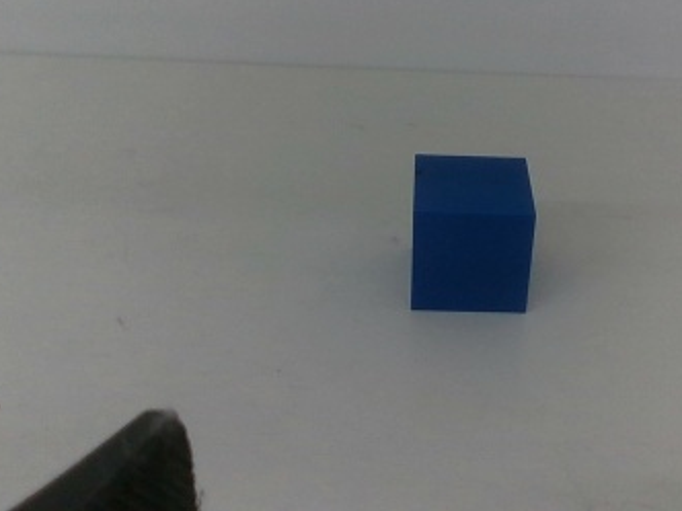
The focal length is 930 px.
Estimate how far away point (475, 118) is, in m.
0.583
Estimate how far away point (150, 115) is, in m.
0.568
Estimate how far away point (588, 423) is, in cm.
34.6
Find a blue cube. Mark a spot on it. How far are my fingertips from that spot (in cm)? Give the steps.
Where the fingertips would meet: at (473, 480), depth ≈ 11.9 cm
Blue cube: at (473, 214), depth ≈ 37.5 cm
Ahead = object depth − fingertip depth = 37.5 − 11.9 = 25.6 cm
Right of the fingertips ≈ 1.6 cm
Down from the fingertips ≈ -3.9 cm
Distance = √(ahead² + right² + down²) = √(25.6² + 1.6² + (-3.9)²) = 25.9 cm
